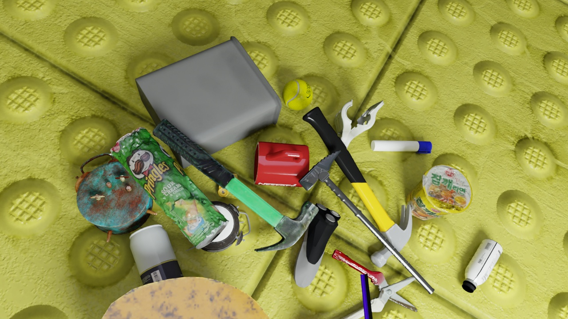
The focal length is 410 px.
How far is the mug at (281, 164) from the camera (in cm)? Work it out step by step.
Opposite edges: (254, 163), (309, 163)
Physical size across the line of sight ≈ 10.5 cm
Apparent size = 309 - 254 = 55 px
Distance = focal length * physical size / apparent size = 410 * 10.5 / 55 = 78.3 cm
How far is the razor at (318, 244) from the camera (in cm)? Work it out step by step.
Opposite edges: (329, 209), (298, 286)
Physical size across the line of sight ≈ 15.4 cm
Apparent size = sqrt((329 - 298)^2 + (286 - 209)^2) = 83 px
Distance = focal length * physical size / apparent size = 410 * 15.4 / 83 = 76.1 cm
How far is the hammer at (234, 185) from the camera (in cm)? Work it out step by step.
Opposite edges: (153, 130), (312, 221)
Physical size across the line of sight ≈ 32.4 cm
Apparent size = sqrt((312 - 153)^2 + (221 - 130)^2) = 183 px
Distance = focal length * physical size / apparent size = 410 * 32.4 / 183 = 72.6 cm
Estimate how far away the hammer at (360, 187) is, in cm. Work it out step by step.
Opposite edges: (315, 107), (388, 258)
Physical size across the line of sight ≈ 32.4 cm
Apparent size = sqrt((388 - 315)^2 + (258 - 107)^2) = 168 px
Distance = focal length * physical size / apparent size = 410 * 32.4 / 168 = 79.1 cm
